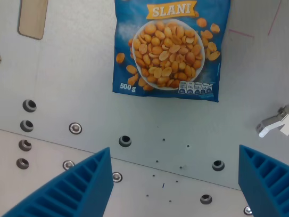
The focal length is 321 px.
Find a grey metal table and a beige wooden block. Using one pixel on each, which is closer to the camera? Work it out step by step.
Grey metal table: pixel (175, 176), depth ~ 48.5 cm
Beige wooden block: pixel (32, 18), depth ~ 39.8 cm
Comparison: 39.8 < 48.5
Answer: beige wooden block
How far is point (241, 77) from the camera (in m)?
0.426
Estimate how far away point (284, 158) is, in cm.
47.3
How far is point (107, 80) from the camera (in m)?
0.428
